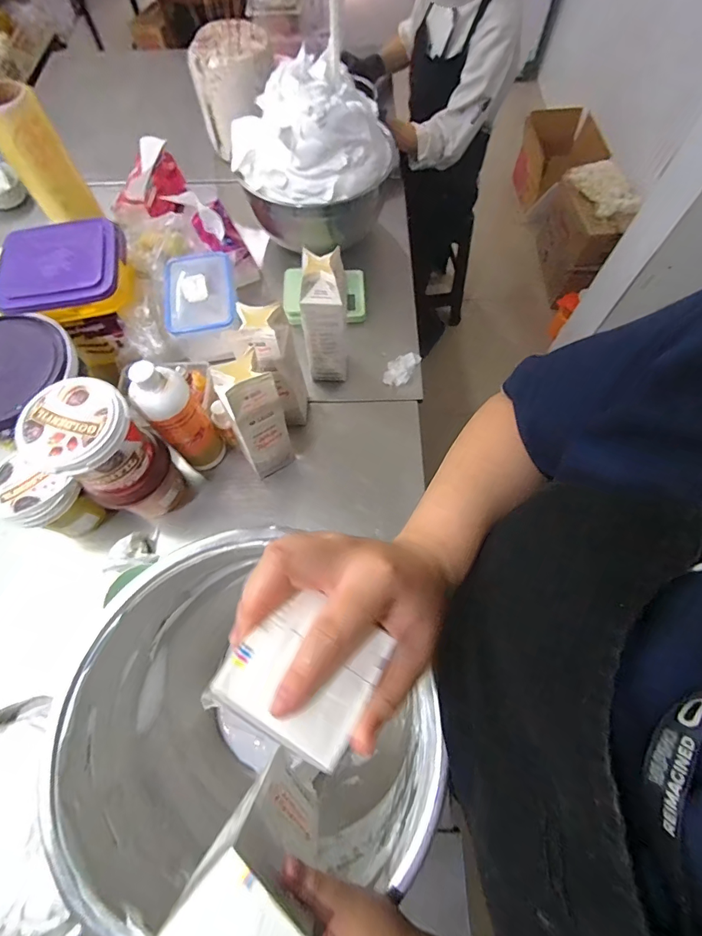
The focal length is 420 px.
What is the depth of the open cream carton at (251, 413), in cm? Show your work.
Endpoints: (230, 361), (268, 477)
Actual size ≈ 19.5 cm
Size in pixels = √((268 − 230)² + (477 − 361)²) = 122 px
Distance from the camera = focal length × actual size / size in pixels = 420 × 19.5 / 122 = 67.1 cm
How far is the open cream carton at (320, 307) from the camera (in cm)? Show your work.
Endpoints: (323, 255), (324, 382)
Actual size ≈ 22.6 cm
Size in pixels = √((324 − 323)² + (382 − 255)²) = 127 px
Distance from the camera = focal length × actual size / size in pixels = 420 × 22.6 / 127 = 74.7 cm
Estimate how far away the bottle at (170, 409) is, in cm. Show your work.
Endpoints: (135, 362), (220, 462)
Actual size ≈ 21.3 cm
Size in pixels = √((220 − 135)² + (462 − 362)²) = 131 px
Distance from the camera = focal length × actual size / size in pixels = 420 × 21.3 / 131 = 68.3 cm
